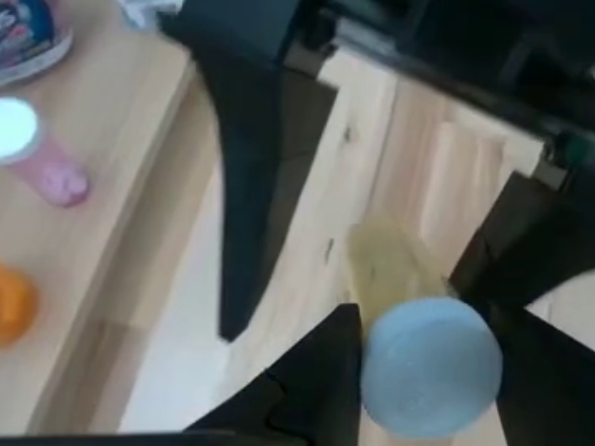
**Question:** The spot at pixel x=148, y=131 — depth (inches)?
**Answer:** Maybe 11.8 in.

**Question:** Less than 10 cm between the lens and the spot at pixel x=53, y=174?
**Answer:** No

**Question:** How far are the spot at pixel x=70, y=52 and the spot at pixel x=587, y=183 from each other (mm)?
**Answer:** It comes to 291 mm.

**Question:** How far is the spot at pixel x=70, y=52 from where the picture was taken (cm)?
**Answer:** 31.5 cm.

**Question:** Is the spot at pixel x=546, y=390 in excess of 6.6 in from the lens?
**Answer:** No

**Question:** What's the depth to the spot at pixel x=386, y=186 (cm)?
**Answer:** Depth: 33.5 cm.

